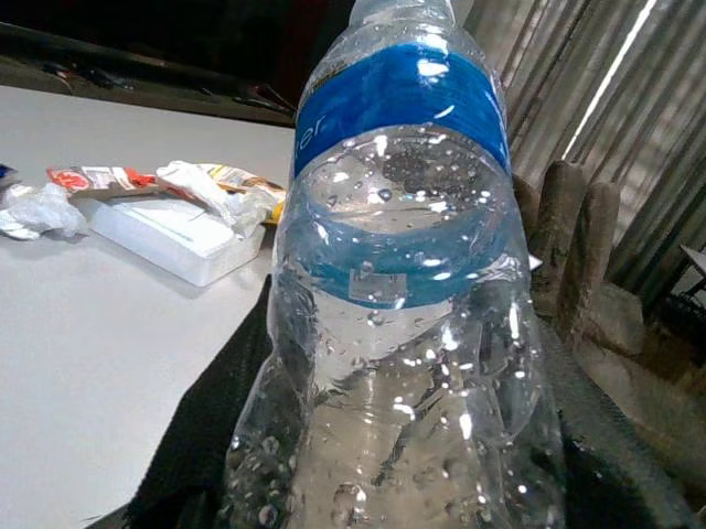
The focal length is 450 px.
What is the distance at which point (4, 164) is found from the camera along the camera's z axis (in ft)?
1.496

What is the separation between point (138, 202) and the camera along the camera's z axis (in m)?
0.415

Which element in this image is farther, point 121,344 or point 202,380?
point 121,344

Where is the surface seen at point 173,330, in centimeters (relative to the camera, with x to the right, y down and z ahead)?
(-13.2, 5.3, 32.5)

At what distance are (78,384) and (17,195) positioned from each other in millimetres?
209

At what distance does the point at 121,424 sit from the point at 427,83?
0.807 feet

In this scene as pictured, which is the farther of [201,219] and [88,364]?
[201,219]

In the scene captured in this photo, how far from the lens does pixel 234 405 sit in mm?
65

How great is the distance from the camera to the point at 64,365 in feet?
0.862

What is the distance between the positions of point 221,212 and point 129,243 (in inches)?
3.52

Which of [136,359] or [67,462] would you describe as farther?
[136,359]

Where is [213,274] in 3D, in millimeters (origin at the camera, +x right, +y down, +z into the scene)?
(-125, 15, 395)

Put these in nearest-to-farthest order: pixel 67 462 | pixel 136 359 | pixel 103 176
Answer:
pixel 67 462 → pixel 136 359 → pixel 103 176

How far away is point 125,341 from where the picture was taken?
0.298 meters

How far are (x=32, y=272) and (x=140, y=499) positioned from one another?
0.337m

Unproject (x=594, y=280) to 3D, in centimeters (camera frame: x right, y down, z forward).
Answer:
(56.2, 5.3, 103.9)

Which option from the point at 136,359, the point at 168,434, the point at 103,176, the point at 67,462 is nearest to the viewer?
the point at 168,434

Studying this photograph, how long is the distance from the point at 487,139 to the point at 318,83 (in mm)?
39

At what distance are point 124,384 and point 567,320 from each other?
40.91 inches

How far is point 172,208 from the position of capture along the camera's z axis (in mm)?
427

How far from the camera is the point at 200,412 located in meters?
0.065

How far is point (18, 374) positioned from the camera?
247 millimetres

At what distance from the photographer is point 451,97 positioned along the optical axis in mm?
82
